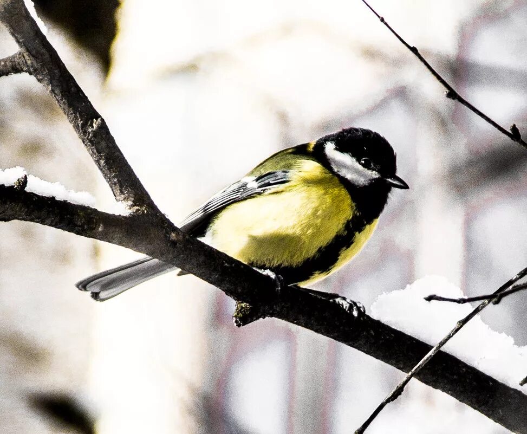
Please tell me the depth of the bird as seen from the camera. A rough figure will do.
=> 302 millimeters
